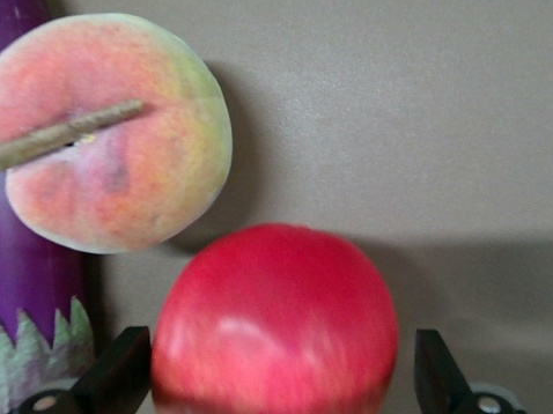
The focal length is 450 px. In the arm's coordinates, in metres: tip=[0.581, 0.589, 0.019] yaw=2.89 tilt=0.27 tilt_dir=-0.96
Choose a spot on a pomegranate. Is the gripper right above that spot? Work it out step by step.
Pomegranate: at (273, 331)
Where the gripper would land: (288, 338)
Gap right in the image ≈ 0.007 m (measured parallel to the ground, though from here the point appears left of the landing spot)
Gap up in the image ≈ 0.016 m
Image right, in the arm's axes = (cos(yaw), sin(yaw)) = (cos(2.89), sin(2.89)) = (-0.969, 0.249)
Image up, in the arm's axes = (-sin(yaw), cos(yaw)) = (-0.249, -0.969)
Move = gap right · image right + gap up · image up = 0.007 · (-0.969, 0.249) + 0.016 · (-0.249, -0.969) = (-0.011, -0.014) m
New position = tip + move = (0.581, 0.589) + (-0.011, -0.014) = (0.570, 0.575) m
Length of the move = √((-0.011)² + (-0.014)²) = 0.018 m
Lined up (within 0.02 m)? 0.018 < 0.02, so yes
